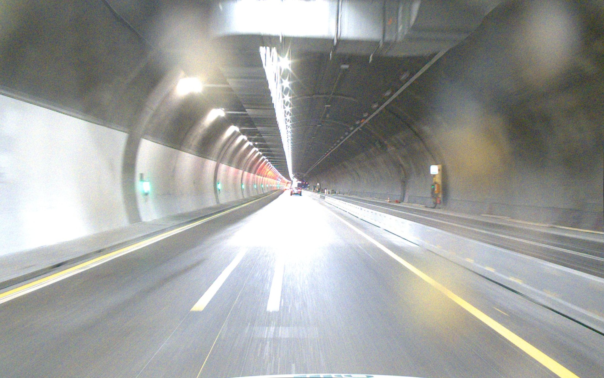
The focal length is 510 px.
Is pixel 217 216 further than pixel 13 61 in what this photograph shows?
Yes

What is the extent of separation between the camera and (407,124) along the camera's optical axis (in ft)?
123

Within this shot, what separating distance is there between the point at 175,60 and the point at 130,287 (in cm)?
1095

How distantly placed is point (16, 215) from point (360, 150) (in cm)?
5602

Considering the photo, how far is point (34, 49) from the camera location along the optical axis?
1004 centimetres

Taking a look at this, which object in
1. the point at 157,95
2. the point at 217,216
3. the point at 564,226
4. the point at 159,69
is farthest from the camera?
the point at 217,216

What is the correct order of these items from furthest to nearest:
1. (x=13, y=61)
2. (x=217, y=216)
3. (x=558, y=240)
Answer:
1. (x=217, y=216)
2. (x=558, y=240)
3. (x=13, y=61)

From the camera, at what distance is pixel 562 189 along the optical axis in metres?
20.8

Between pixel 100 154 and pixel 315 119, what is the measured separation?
38302 millimetres

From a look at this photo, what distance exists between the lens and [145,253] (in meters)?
11.4

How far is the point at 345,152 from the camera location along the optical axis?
253ft

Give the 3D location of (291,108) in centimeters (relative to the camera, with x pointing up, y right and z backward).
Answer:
(614, -131, -4231)

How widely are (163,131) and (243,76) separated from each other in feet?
14.8

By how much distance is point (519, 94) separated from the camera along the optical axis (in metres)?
21.0

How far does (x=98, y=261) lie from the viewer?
1004 centimetres

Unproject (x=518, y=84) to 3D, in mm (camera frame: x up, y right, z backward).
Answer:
(3870, 8511, -20458)

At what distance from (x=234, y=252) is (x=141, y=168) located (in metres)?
9.27

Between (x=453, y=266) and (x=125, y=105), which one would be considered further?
(x=125, y=105)

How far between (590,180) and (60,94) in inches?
699

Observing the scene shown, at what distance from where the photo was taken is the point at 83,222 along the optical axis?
1367 cm

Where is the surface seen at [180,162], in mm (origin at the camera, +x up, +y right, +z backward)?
(1125, -6433, -25834)

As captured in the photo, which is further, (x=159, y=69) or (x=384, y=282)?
(x=159, y=69)

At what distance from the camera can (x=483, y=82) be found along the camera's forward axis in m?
22.7
